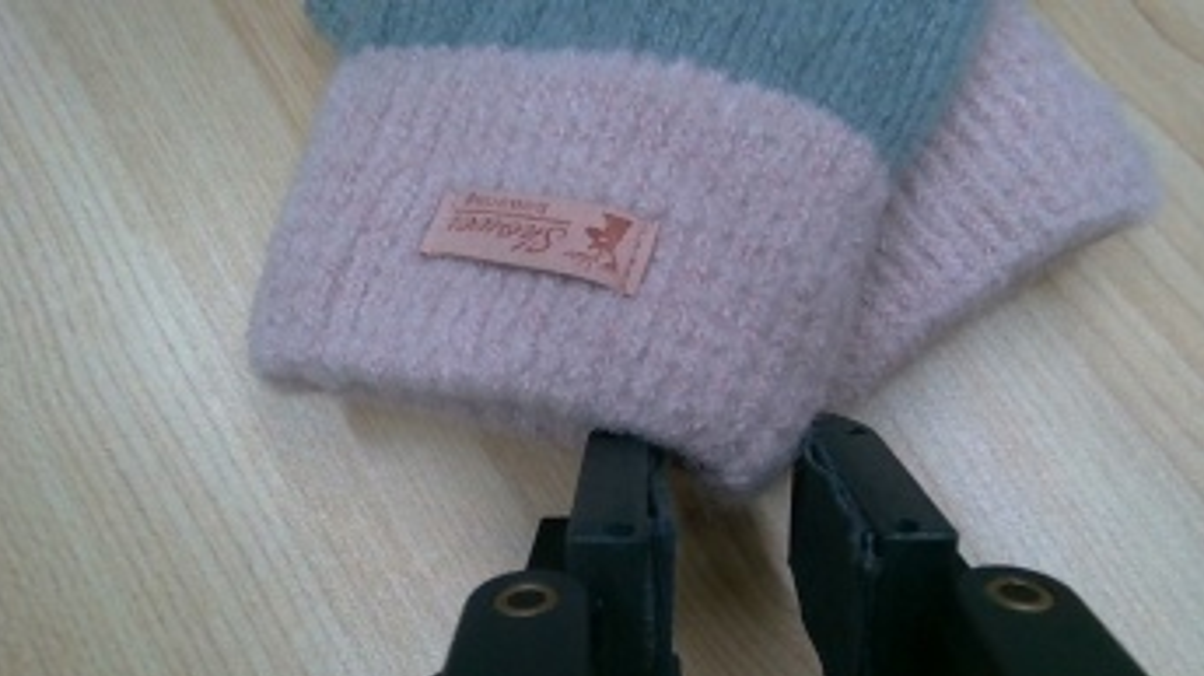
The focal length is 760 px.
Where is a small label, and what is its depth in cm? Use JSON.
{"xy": [582, 239], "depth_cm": 10.6}
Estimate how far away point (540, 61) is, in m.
0.117
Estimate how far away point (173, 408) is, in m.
0.120
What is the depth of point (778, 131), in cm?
11.1
